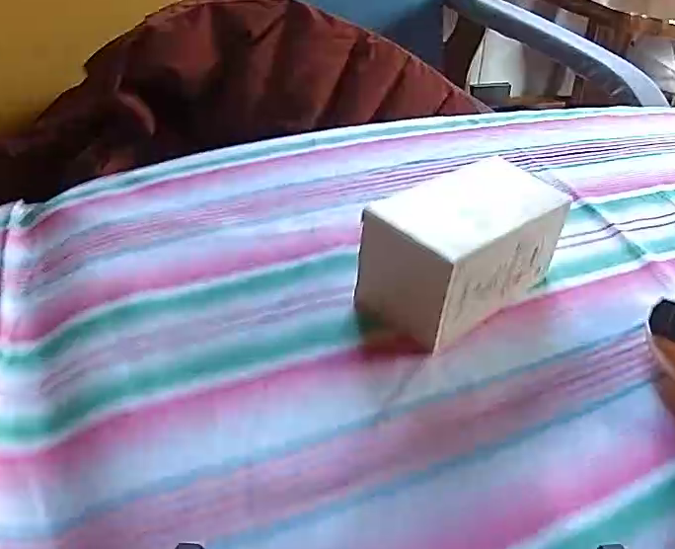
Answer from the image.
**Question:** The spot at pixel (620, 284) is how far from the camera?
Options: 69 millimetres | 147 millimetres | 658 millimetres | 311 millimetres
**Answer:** 311 millimetres

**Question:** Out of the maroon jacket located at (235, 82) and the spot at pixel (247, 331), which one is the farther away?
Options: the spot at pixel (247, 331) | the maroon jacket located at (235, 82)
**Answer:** the maroon jacket located at (235, 82)

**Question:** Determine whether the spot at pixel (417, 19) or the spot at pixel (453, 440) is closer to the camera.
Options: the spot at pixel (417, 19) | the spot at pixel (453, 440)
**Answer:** the spot at pixel (453, 440)

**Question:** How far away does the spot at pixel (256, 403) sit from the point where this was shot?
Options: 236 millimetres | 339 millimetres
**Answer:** 236 millimetres

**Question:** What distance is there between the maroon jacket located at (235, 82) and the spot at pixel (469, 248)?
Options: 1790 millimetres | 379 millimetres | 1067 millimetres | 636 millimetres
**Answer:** 379 millimetres

